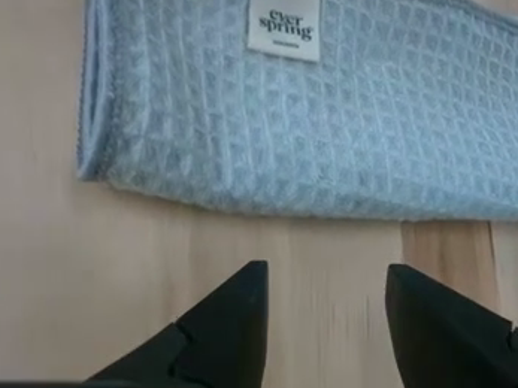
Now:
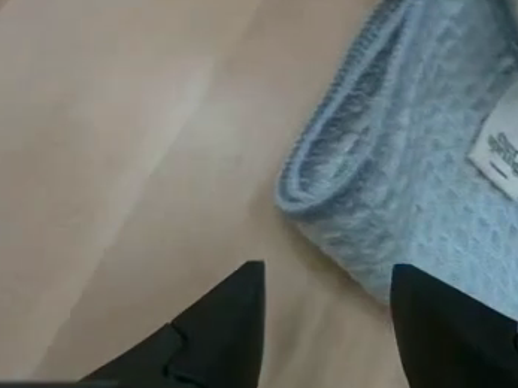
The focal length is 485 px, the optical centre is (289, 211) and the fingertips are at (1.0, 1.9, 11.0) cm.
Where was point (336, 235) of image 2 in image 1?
[133, 174]
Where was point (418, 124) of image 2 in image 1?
[169, 45]
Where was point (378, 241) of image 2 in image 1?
[175, 161]
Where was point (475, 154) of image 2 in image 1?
[254, 42]
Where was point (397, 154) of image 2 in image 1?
[145, 80]
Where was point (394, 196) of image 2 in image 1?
[164, 116]
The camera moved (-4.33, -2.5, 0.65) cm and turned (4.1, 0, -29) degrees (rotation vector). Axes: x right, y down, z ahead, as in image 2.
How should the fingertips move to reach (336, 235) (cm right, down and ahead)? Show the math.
In image 1: (133, 174)
Lens distortion: small
Without the rotation = (133, 174) rotated by (-4.1, 0, 29) degrees = (163, 137)
Disparity in x = 163 - 336 = -173 px
Pixels from centre = 163 - 289 = -126 px
Depth = (focal length * move right - pixels from centre * move ahead) / disparity = (485 * (-4.33) - (-126) * 0.65) / (-173) = (-2100.05 - (-81.9)) / (-173) = -2018.15 / (-173) = 11.7 cm
Right of the camera = (x - centre x) * depth / focal length = (336 - 289) * 11.7 / 485 = 1.1 cm
Down from the camera = (y - centre y) * depth / focal length = (235 - 211) * 11.7 / 485 = 0.6 cm
From the fingertips = (right, down, depth) - fingertips = (1.1, 0.6, 11.7) - (1.0, 1.9, 11.0) = (0.1, -1.3, 0.7) cm
Would the fingertips close on that exact spot? maybe
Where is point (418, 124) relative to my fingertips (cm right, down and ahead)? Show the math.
In image 1: (169, 45)
Lens distortion: small
Without the rotation = (169, 45) rotated by (-4.1, 0, 29) degrees = (257, 45)
Disparity in x = 257 - 418 = -161 px
Pixels from centre = 257 - 289 = -32 px
Depth = (focal length * move right - pixels from centre * move ahead) / disparity = (485 * (-4.33) - (-32) * 0.65) / (-161) = (-2100.05 - (-20.8)) / (-161) = -2079.25 / (-161) = 12.9 cm
Right of the camera = (x - centre x) * depth / focal length = (418 - 289) * 12.9 / 485 = 3.4 cm
Down from the camera = (y - centre y) * depth / focal length = (124 - 211) * 12.9 / 485 = -2.3 cm
From the fingertips = (right, down, depth) - fingertips = (3.4, -2.3, 12.9) - (1.0, 1.9, 11.0) = (2.4, -4.2, 1.9) cm
Would the fingertips close on that exact spot? no
